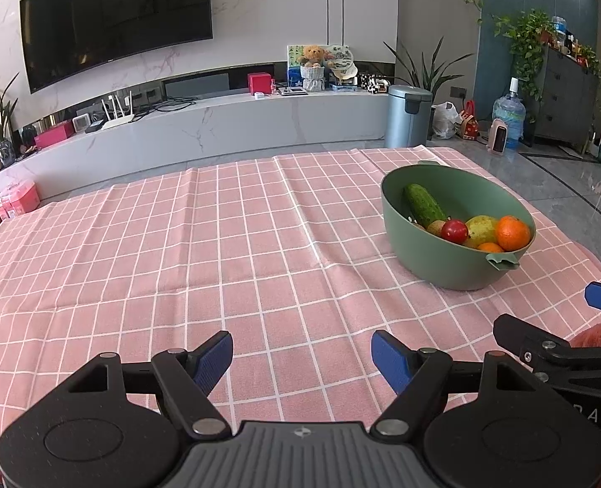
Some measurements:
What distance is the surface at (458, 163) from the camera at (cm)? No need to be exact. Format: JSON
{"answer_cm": 60}
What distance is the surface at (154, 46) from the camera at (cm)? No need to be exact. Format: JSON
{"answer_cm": 132}
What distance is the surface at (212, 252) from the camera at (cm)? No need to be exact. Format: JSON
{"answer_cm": 38}
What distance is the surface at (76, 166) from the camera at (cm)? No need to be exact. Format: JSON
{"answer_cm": 143}
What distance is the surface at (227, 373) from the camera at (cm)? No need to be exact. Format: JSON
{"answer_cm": 25}
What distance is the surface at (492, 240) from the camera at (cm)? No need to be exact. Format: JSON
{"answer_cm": 30}
